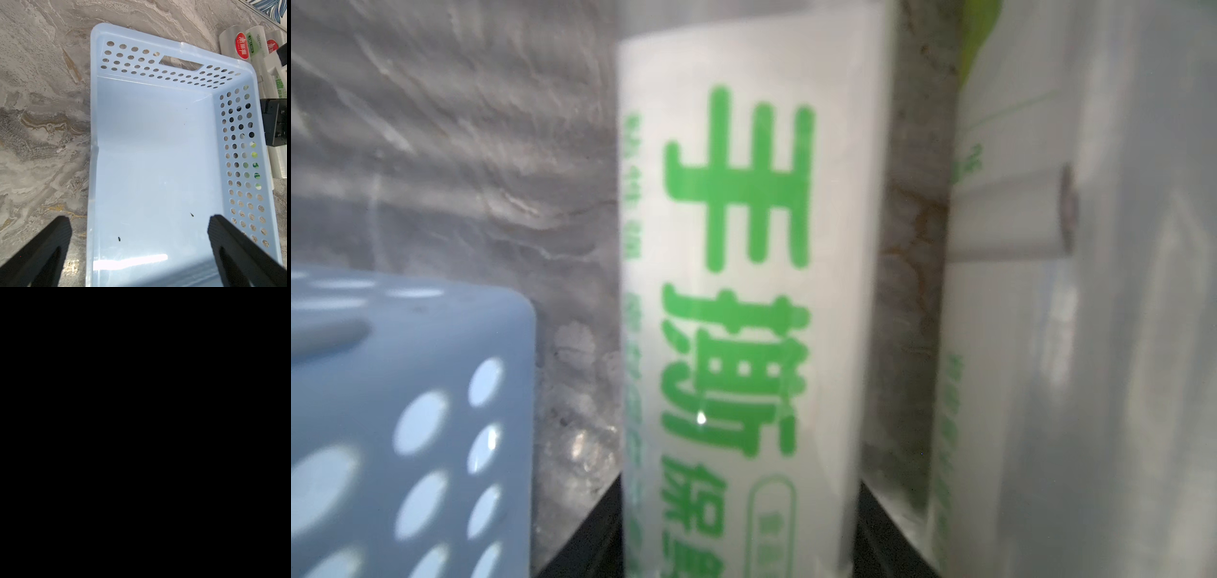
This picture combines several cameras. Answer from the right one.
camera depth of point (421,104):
0.08 metres
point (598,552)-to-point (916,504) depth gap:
0.04 metres
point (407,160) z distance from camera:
0.09 metres
